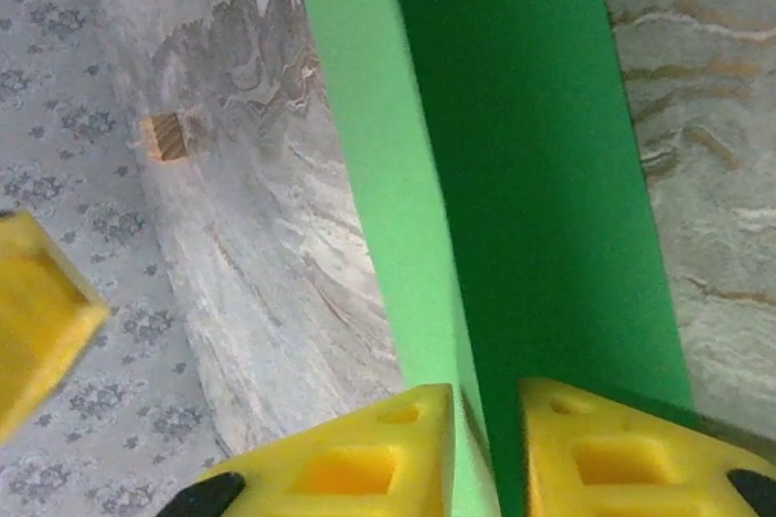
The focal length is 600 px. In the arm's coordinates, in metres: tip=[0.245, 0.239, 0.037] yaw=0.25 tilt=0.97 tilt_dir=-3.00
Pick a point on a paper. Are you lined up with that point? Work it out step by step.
Paper: at (508, 122)
Where the gripper would land, going straight down: (486, 409)
Error right in the picture ≈ -0.006 m (as if seen from straight overhead; perspective puts the point's pixel right of the landing spot)
Error up in the picture ≈ 0.043 m
Picture right, in the arm's axes = (cos(yaw), sin(yaw)) = (cos(0.25), sin(0.25)) = (0.969, 0.247)
Picture up, in the arm's axes = (-sin(yaw), cos(yaw)) = (-0.247, 0.969)
Move = error right · picture right + error up · picture up = -0.006 · (0.969, 0.247) + 0.043 · (-0.247, 0.969) = (-0.016, 0.040) m
Target = tip + move = (0.245, 0.239) + (-0.016, 0.040) = (0.229, 0.279) m
Distance to move = √((-0.016)² + 0.040²) = 0.043 m
Lined up (within 0.02 m)? 0.043 ≥ 0.02, so no
